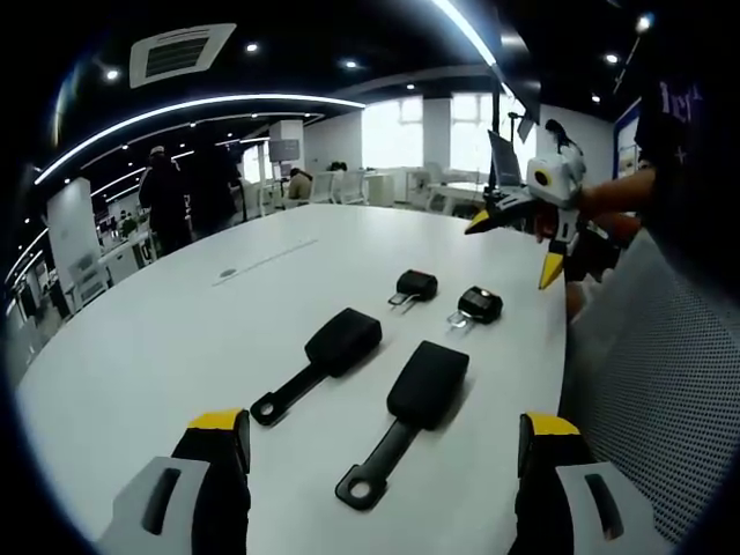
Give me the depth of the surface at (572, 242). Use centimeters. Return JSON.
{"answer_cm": 24.5}
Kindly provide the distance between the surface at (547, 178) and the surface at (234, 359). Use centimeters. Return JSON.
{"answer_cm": 44.9}
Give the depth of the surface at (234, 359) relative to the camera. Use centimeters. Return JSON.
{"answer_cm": 24.4}
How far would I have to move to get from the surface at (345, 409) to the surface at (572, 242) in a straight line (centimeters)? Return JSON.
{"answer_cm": 33.5}
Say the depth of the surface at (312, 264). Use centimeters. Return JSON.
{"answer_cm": 45.8}
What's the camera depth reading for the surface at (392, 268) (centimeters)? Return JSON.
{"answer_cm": 43.0}
